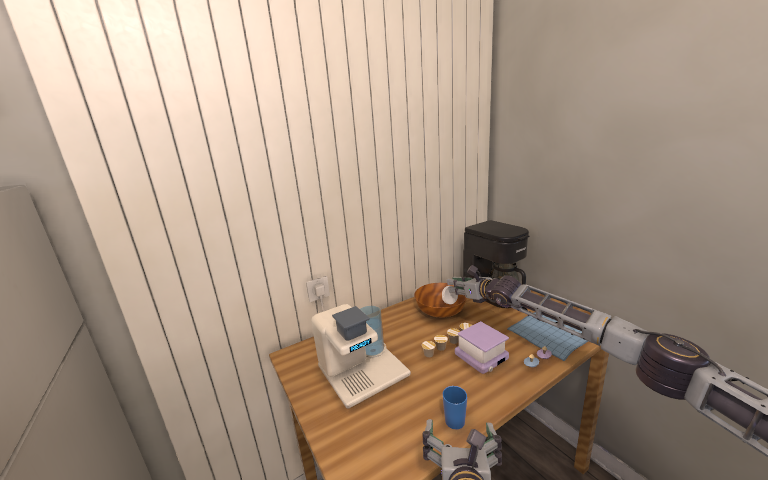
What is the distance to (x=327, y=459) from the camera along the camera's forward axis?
776 millimetres

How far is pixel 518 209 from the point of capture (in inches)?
59.81

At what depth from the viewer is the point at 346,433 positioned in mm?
840

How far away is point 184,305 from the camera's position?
100.2 centimetres

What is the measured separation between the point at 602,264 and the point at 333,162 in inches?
43.76

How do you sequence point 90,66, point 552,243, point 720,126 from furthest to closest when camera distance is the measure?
point 552,243 → point 720,126 → point 90,66

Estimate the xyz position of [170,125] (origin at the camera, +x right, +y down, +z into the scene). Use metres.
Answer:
(-0.594, -0.319, 0.888)

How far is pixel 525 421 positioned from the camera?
1691 mm

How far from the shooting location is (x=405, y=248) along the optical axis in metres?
1.425

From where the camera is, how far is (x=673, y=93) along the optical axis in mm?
967

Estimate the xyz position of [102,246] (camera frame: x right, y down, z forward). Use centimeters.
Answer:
(-76.0, 1.8, 86.1)

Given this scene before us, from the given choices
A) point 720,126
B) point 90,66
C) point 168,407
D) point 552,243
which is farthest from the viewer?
point 552,243

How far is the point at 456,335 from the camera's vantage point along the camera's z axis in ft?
3.736

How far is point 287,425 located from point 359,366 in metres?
0.534

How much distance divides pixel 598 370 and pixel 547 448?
1.911 feet

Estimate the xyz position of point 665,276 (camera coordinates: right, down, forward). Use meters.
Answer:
(0.961, 0.125, 1.089)

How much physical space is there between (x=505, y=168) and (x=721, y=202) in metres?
0.756

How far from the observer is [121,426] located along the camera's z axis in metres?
0.917

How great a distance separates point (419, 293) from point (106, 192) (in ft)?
3.648

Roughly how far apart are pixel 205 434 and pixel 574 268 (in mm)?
1566

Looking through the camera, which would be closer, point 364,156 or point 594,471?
point 364,156

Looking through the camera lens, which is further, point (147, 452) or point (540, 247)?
point (540, 247)
